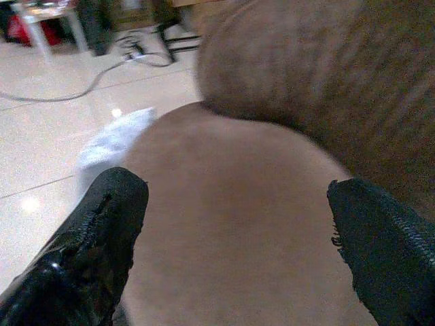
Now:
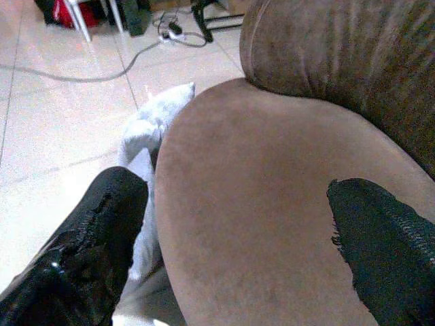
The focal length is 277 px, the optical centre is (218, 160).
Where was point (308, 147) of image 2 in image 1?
[258, 169]
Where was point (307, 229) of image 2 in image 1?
[255, 248]
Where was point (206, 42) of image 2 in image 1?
[169, 62]
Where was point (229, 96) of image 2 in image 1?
[185, 121]
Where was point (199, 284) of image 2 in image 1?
[153, 310]
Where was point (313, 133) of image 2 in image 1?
[263, 155]
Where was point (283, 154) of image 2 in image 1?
[234, 177]
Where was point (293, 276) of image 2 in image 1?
[242, 294]
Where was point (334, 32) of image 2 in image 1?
[278, 63]
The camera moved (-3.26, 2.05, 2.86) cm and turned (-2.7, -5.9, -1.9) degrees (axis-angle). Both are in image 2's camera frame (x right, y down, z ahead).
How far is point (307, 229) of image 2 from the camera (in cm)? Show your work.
In image 1: (255, 248)
Lens distortion: small
With the camera's turn undone = (255, 248) rotated by (2.7, 5.9, 1.9) degrees = (281, 237)
Parallax in x = 281 - 307 = -26 px
Pixels from centre = 281 - 218 = 63 px
Depth = (focal length * move right - pixels from centre * move ahead) / parallax = (277 * (-3.26) - 63 * 2.86) / (-26) = (-903.02 - 180.18) / (-26) = -1083.2 / (-26) = 41.7 cm
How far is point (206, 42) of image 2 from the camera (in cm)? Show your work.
In image 1: (169, 62)
Lens distortion: small
With the camera's turn undone = (169, 62) rotated by (2.7, 5.9, 1.9) degrees = (201, 47)
Parallax in x = 201 - 206 = -5 px, too small to triangulate
Estimated depth ≈ 163.5 cm
